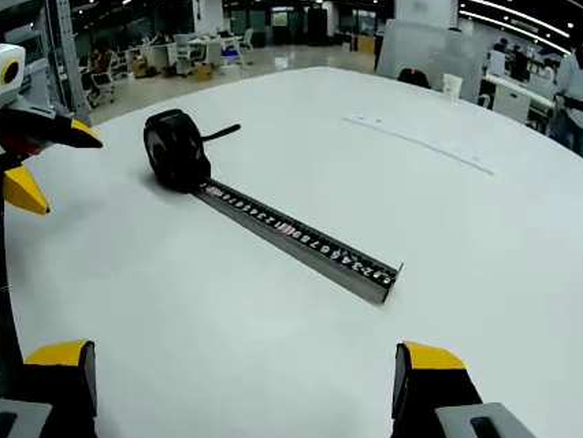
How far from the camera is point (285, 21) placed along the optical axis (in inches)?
192.71

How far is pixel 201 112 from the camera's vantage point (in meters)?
0.547

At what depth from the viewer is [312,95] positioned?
2.184 feet

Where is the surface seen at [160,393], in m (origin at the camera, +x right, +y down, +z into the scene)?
(-0.074, 0.108, 0.140)

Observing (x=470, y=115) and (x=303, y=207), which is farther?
(x=470, y=115)

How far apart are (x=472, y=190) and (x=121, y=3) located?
6659 mm

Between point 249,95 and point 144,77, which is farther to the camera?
point 144,77

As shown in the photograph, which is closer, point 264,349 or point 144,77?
point 264,349

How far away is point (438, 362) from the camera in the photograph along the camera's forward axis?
0.302 ft

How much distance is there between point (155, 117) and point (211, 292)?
0.212m

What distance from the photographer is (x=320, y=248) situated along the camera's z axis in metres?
0.235

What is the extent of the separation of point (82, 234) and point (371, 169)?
355 millimetres

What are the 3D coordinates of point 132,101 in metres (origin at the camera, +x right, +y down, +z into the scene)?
(-2.118, -1.591, 3.256)

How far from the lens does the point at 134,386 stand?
139 mm

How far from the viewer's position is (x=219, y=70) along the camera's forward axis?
4182 mm

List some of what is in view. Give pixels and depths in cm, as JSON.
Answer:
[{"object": "tape measure", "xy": [175, 149], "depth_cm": 28.7}]

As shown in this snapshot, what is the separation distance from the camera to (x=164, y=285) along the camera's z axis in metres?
0.208

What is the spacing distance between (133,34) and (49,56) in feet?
16.087
